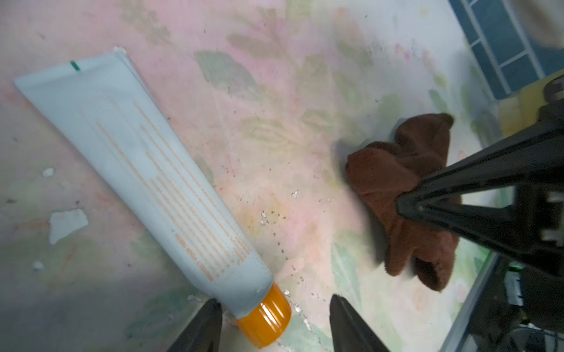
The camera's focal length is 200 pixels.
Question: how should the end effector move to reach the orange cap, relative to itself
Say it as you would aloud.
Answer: Left by six millimetres; down by fourteen millimetres; back by zero millimetres

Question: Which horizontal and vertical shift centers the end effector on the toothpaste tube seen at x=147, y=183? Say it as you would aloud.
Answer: Left by sixty-four millimetres; up by forty-five millimetres

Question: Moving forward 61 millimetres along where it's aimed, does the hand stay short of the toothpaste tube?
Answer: No

